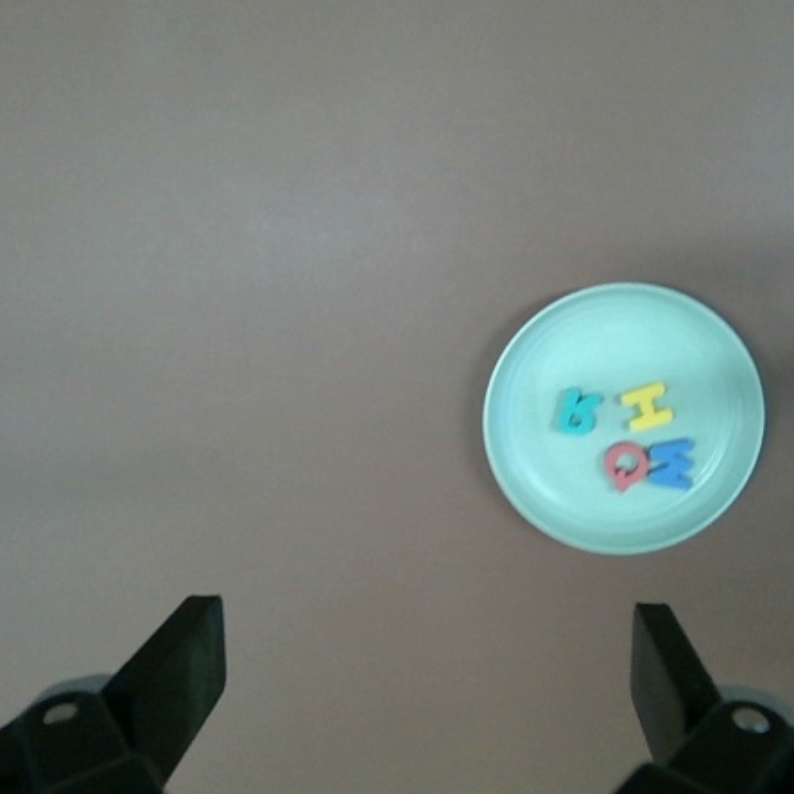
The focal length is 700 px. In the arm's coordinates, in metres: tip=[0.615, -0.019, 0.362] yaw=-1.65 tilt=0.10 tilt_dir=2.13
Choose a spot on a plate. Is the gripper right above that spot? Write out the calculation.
Plate: pixel (624, 411)
Spot straight below the gripper: (497, 390)
Error right in the picture ≈ 0.094 m
Error up in the picture ≈ -0.020 m
Picture right, in the arm's axes = (cos(yaw), sin(yaw)) = (cos(-1.65), sin(-1.65)) = (-0.079, -0.997)
Picture up, in the arm's axes = (-sin(yaw), cos(yaw)) = (0.997, -0.079)
Move = error right * picture right + error up * picture up = 0.094 * (-0.079, -0.997) + (-0.020) * (0.997, -0.079) = (-0.027, -0.092) m
Target = tip + move = (0.615, -0.019) + (-0.027, -0.092) = (0.588, -0.111) m
Length of the move = sqrt((-0.027)^2 + (-0.092)^2) = 0.096 m
Lined up (within 0.02 m)? 0.096 >= 0.02, so no
